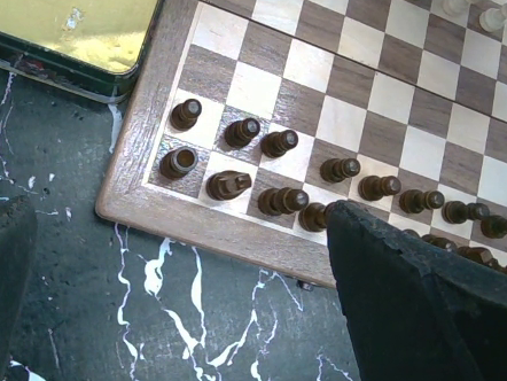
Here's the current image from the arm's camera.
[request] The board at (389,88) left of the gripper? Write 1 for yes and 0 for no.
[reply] 0
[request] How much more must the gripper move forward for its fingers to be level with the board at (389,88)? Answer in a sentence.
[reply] Projected onto the approach axis, the distance from the fingertips to the board at (389,88) comes to 159 millimetres.
